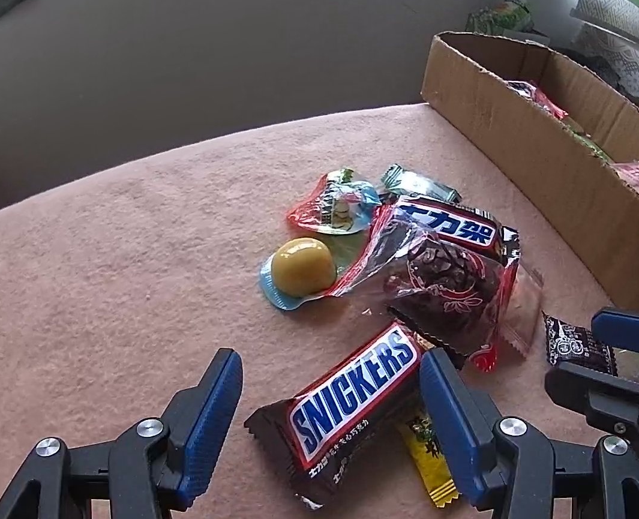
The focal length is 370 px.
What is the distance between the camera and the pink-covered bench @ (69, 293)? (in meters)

About 0.156 meters from the camera.

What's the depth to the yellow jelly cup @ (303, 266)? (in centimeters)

The depth is 15.5 centimeters.

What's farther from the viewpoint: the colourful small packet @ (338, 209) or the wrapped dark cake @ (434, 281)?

The farther one is the colourful small packet.

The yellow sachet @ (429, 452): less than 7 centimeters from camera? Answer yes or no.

No

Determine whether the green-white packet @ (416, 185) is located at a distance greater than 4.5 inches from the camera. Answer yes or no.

Yes

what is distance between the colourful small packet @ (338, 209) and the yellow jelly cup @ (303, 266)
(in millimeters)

Just about 38 millimeters.

